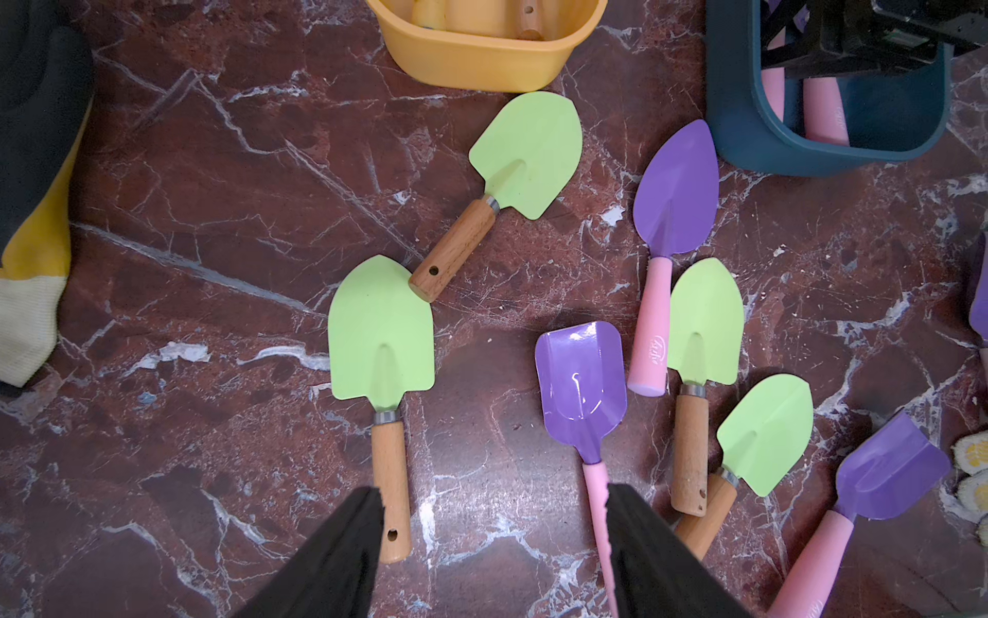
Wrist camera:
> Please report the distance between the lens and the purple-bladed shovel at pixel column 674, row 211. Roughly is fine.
about 292 millimetres
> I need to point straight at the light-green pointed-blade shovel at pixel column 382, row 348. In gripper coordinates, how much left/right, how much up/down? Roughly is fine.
left by 81 millimetres, down by 54 millimetres
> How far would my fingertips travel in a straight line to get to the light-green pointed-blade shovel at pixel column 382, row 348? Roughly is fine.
about 183 millimetres
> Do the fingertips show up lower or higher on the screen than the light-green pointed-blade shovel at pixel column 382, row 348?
lower
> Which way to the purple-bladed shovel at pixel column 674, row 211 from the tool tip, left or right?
right
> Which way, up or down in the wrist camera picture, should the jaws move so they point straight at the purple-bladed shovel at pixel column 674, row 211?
up
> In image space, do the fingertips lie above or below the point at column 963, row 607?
above
